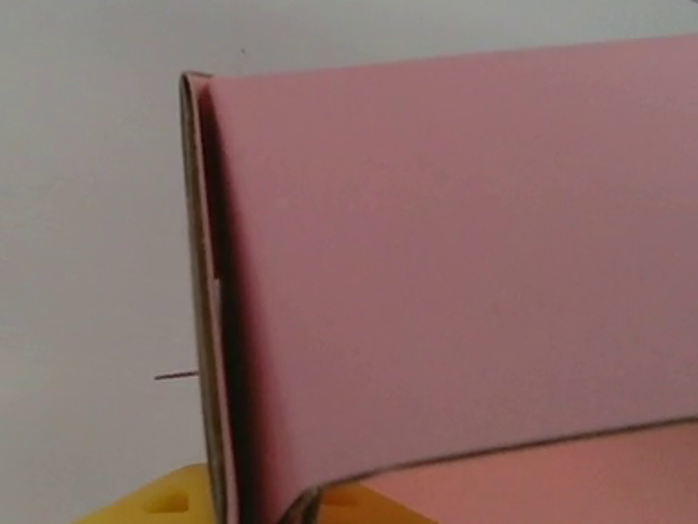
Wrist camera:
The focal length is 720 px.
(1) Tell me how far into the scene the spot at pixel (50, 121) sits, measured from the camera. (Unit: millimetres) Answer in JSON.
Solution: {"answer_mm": 282}
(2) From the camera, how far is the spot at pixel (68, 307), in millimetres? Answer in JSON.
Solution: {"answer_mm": 261}
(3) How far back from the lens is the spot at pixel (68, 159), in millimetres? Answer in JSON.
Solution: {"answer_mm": 281}
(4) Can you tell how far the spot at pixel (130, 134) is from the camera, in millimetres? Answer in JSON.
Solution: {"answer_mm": 300}
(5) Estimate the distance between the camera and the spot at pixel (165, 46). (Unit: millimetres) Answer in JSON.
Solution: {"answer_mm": 327}
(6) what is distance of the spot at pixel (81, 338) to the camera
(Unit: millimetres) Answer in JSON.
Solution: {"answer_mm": 260}
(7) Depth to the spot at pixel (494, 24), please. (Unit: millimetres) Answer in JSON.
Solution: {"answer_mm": 471}
